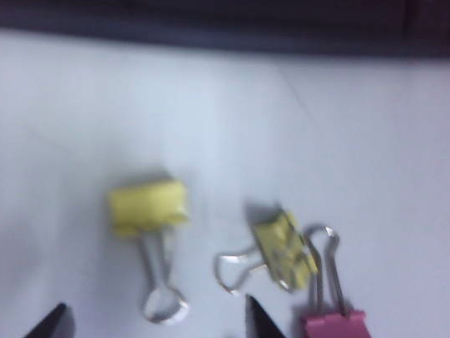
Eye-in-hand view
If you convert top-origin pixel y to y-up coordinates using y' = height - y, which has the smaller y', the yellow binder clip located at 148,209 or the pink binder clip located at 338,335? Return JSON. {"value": "the pink binder clip"}
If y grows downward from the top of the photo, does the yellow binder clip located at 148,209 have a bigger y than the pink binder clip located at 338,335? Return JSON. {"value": "no"}
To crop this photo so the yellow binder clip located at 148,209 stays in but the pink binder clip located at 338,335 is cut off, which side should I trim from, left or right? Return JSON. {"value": "right"}
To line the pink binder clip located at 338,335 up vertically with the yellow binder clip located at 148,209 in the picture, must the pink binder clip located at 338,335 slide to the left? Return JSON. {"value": "yes"}
